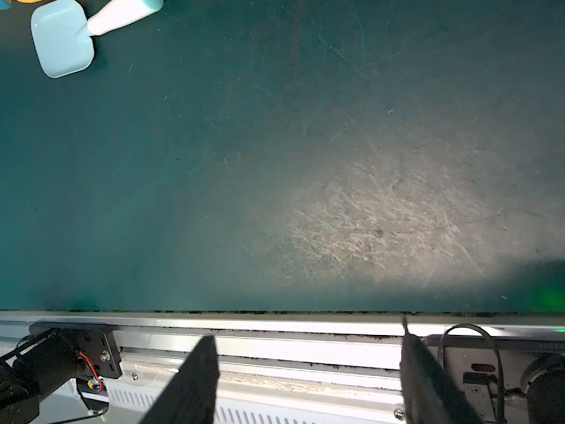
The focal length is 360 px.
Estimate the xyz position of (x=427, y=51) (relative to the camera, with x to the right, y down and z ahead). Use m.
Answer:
(0.099, -0.102, 0.230)

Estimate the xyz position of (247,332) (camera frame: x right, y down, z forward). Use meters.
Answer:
(-0.035, 0.112, 0.398)

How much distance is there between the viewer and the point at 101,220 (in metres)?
0.462

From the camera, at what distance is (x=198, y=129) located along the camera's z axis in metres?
0.345

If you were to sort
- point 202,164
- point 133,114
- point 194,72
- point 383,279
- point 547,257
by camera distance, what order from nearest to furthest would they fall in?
1. point 547,257
2. point 383,279
3. point 194,72
4. point 202,164
5. point 133,114

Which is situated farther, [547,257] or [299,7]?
[299,7]

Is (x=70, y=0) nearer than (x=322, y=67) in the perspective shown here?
No

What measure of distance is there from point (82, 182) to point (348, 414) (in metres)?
0.383

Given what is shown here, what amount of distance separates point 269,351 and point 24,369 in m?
0.335

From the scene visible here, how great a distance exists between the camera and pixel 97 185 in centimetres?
44.6

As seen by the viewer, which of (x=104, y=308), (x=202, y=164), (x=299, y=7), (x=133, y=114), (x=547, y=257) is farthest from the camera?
(x=104, y=308)

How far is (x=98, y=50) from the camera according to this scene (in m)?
0.377

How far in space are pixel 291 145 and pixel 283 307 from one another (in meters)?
0.150

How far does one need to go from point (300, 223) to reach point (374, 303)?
0.088m

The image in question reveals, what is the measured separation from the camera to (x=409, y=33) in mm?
232

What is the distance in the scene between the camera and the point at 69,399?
63.1 cm

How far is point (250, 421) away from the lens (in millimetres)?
435

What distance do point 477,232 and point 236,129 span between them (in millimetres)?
210

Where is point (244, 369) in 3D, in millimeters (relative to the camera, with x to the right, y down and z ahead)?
(-39, 153, 415)

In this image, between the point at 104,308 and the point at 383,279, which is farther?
the point at 104,308

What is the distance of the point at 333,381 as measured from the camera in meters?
0.360

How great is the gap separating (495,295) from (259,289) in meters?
0.206

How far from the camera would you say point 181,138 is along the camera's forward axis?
0.359m
